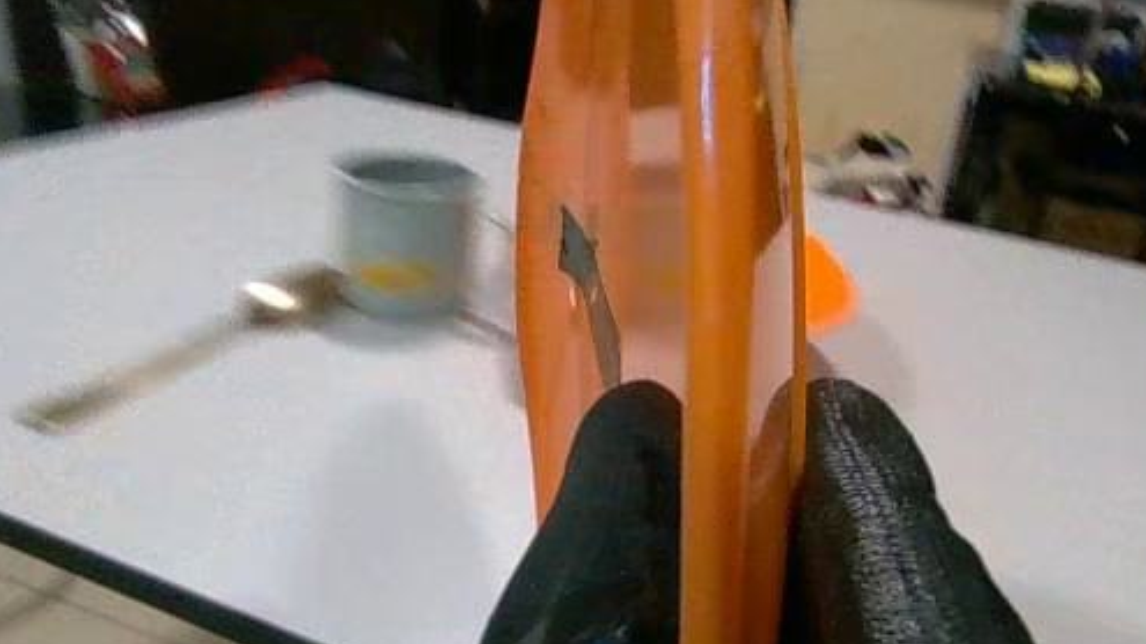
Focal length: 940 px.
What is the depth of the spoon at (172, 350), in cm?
44.6
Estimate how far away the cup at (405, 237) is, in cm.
49.2
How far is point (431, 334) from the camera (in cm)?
50.8
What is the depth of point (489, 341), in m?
0.510
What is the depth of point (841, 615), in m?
0.063
